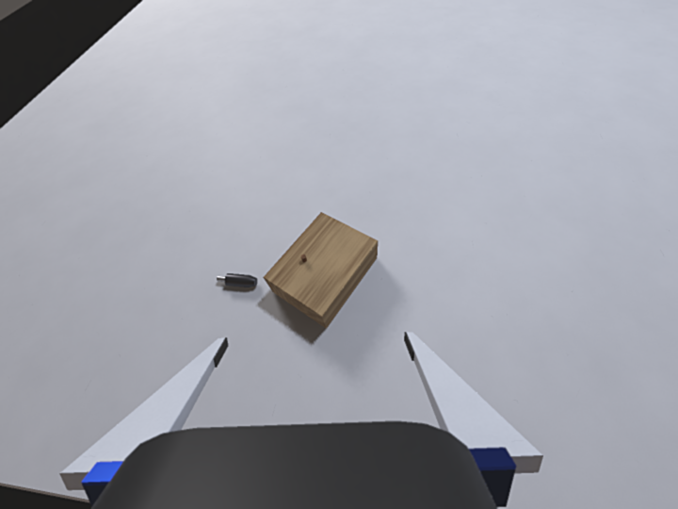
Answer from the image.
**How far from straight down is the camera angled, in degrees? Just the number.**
32

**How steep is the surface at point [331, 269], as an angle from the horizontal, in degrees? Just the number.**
0

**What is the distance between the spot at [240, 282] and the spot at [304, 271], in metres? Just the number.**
0.070

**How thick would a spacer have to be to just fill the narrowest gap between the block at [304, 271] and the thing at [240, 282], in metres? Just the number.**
0.017

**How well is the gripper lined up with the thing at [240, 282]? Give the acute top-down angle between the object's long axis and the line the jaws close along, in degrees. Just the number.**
9

